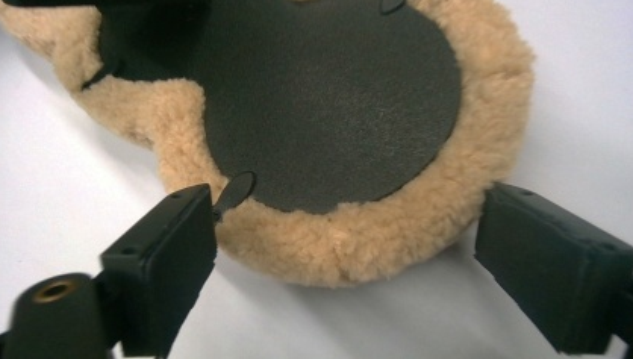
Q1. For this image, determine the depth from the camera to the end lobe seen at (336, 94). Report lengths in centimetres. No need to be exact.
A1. about 10 cm

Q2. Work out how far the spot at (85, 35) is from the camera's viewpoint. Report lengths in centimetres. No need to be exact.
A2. about 15 cm

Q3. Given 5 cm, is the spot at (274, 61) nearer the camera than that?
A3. no

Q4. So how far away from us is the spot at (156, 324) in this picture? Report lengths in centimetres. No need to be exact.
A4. about 6 cm

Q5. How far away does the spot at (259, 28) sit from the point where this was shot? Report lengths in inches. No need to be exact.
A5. about 5 in

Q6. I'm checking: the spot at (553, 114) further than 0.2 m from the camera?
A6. no

